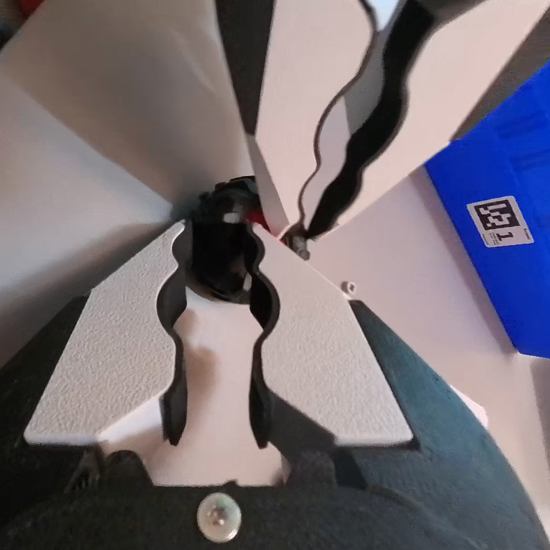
* **pixel (221, 248) depth (from camera):** 14.3 cm.
* **pixel (142, 441) depth (from camera):** 6.9 cm.
* **pixel (488, 536) depth (from camera):** 5.8 cm.
* **pixel (259, 483) depth (from camera):** 17.5 cm.
* **pixel (434, 109) depth (from camera):** 11.3 cm.
* **pixel (22, 170) depth (from camera):** 11.8 cm.
* **pixel (386, 414) depth estimate:** 7.2 cm.
